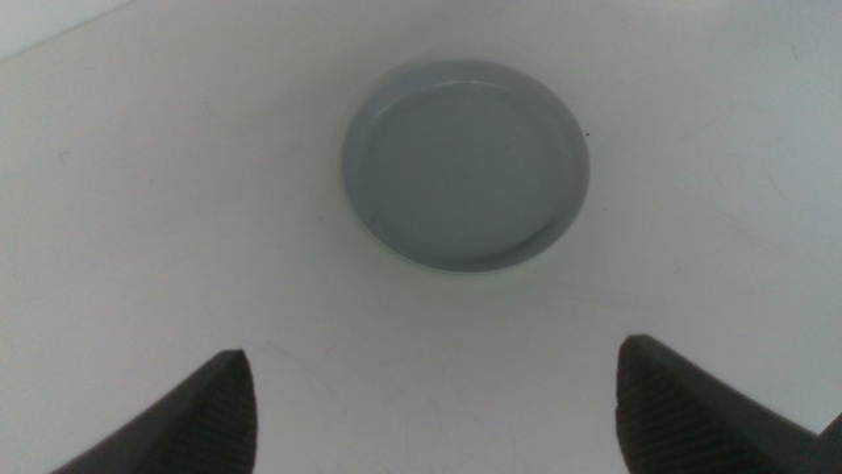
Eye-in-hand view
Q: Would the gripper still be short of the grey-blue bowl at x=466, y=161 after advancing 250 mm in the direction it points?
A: yes
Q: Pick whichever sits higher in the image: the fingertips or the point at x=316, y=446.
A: the fingertips
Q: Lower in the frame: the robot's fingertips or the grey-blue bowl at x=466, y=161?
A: the robot's fingertips
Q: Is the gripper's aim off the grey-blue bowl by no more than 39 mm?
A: no
